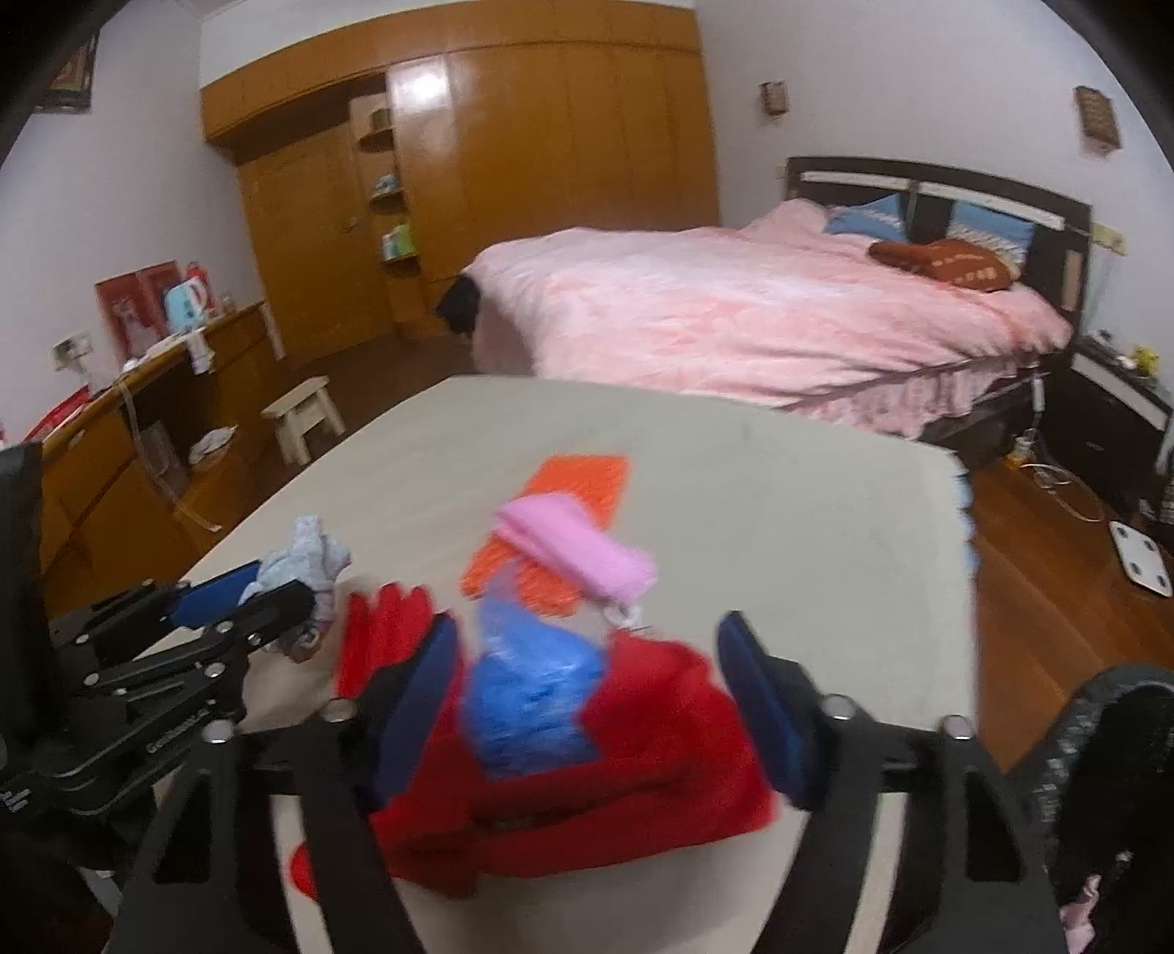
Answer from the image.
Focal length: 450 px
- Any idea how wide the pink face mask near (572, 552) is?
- Around 3.4 cm.
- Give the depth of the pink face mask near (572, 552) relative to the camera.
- Around 21.9 cm.
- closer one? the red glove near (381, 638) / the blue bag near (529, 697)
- The blue bag.
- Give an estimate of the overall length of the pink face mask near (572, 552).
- Around 8.5 cm.
